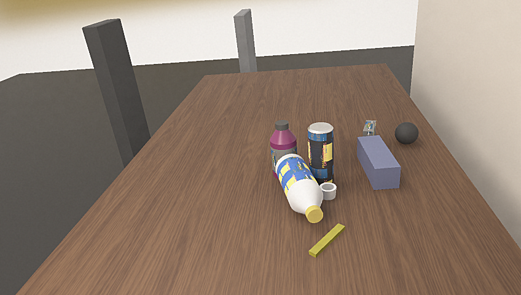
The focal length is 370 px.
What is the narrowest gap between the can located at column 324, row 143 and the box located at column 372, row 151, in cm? 7.5 centimeters
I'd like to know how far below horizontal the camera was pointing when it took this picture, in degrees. 27°
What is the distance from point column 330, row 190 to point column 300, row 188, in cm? 9.0 centimeters
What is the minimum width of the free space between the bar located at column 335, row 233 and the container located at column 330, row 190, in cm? 8.4 centimeters
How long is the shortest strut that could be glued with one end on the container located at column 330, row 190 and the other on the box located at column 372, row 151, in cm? 8.0 centimeters
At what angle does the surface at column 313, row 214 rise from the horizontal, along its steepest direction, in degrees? 89°
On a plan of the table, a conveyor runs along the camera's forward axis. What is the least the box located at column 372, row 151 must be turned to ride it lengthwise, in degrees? 3°
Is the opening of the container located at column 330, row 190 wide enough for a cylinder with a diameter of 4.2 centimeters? no
